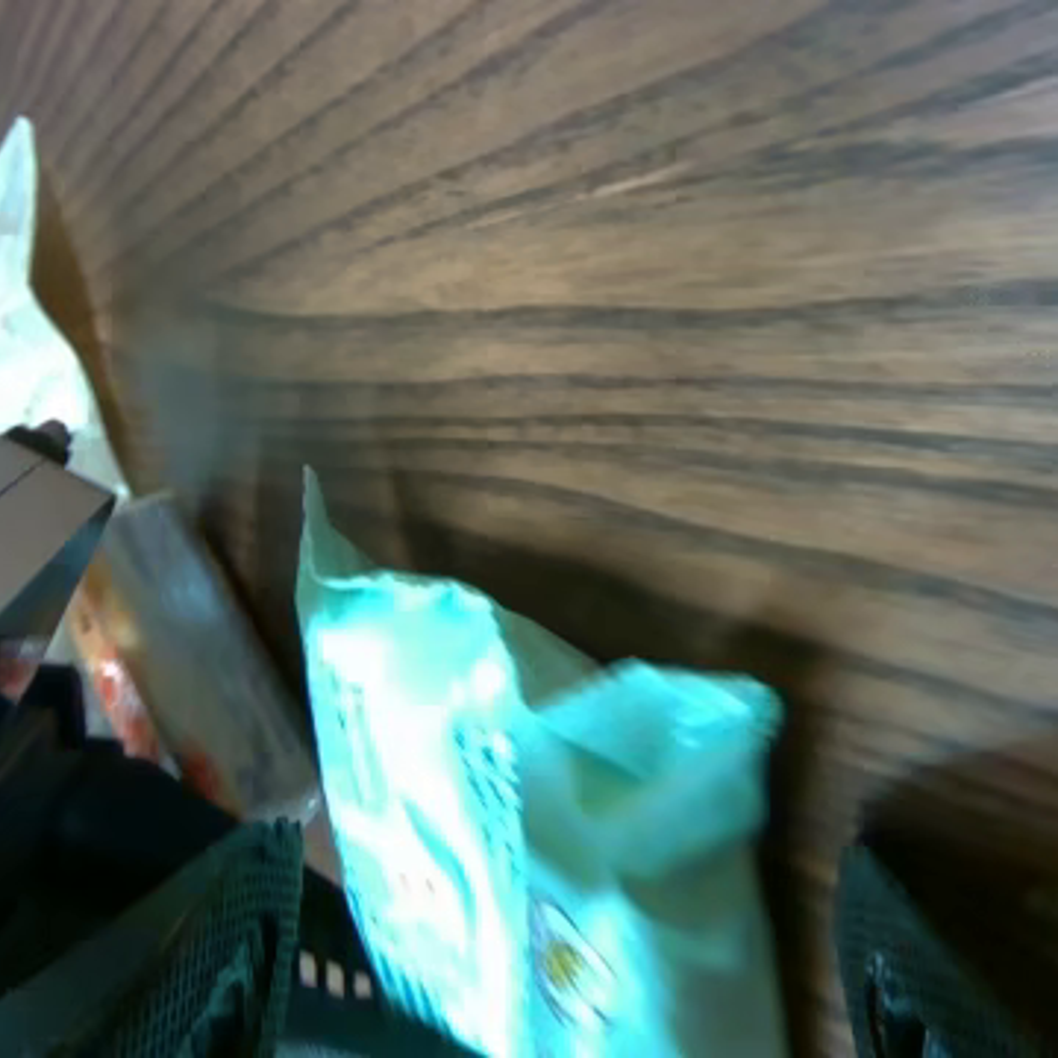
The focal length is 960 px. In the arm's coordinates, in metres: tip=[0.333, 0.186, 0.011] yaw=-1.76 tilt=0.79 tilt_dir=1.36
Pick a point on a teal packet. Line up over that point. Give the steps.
Teal packet: at (539, 780)
Where the gripper would land: (583, 867)
Gap right in the image ≈ -0.005 m
Gap up in the image ≈ 0.007 m
Image right, in the arm's axes = (cos(yaw), sin(yaw)) = (cos(-1.76), sin(-1.76)) = (-0.188, -0.982)
Image up, in the arm's axes = (-sin(yaw), cos(yaw)) = (0.982, -0.188)
Move = gap right × image right + gap up × image up = -0.005 × (-0.188, -0.982) + 0.007 × (0.982, -0.188) = (0.008, 0.004) m
Goal = tip + move = (0.333, 0.186) + (0.008, 0.004) = (0.341, 0.190) m
Length of the move = √(0.008² + 0.004²) = 0.009 m
Already lined up (within 0.02 m)? 0.009 < 0.02, so yes
